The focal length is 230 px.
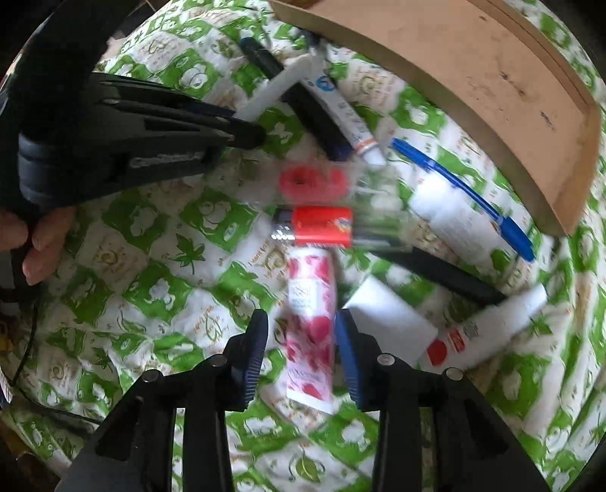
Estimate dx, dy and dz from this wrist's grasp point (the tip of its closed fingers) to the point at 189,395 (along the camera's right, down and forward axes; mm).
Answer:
(-35, 6, -75)

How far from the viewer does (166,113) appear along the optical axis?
0.07 m

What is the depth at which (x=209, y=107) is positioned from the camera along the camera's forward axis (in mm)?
105

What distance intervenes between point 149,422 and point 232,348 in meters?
0.05

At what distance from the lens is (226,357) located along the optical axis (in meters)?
0.08

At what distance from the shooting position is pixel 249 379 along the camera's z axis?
0.07 metres

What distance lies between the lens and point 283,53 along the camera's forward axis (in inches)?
5.00

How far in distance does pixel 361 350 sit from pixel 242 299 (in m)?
0.09

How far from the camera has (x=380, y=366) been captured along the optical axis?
68 millimetres

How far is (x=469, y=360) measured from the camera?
10.1cm

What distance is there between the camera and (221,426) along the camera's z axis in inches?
1.82

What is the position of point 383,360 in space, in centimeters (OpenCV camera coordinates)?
(2.8, 3.7, 7.2)

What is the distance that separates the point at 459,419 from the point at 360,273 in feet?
0.34

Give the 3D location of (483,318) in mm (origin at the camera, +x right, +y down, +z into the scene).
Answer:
(109, 39, 105)

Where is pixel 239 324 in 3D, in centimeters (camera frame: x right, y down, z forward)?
(-4.0, 4.6, 14.2)

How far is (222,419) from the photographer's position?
4.9 cm

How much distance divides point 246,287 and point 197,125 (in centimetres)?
10.1

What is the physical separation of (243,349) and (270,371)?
0.07m

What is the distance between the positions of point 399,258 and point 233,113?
13.1 cm

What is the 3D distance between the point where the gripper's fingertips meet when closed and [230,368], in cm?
6.4
